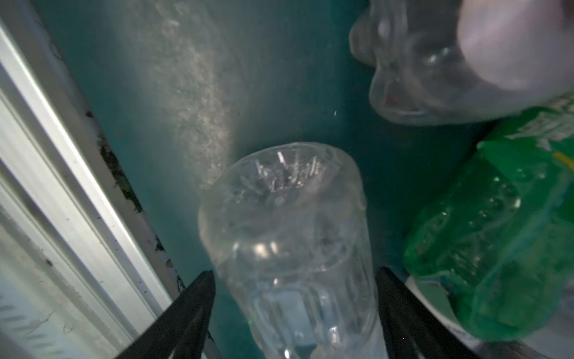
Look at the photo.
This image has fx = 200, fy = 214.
### Is the crinkled green bottle at [497, 232] or is point [173, 236] the farther one from the camera? Reply in plain English.
Point [173, 236] lies farther out.

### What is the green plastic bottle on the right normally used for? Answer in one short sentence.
It is normally used to hold a drink.

### Any idea how far point [173, 236] is from point [198, 278]? Roughly is fine. Reply in plain English.
5 cm

### Check which of point [113, 342] and point [500, 254] is farther from the camera. Reply in plain English.
Point [113, 342] sits farther back.

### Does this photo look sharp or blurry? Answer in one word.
Blurry

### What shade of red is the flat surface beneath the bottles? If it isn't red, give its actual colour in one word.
Teal

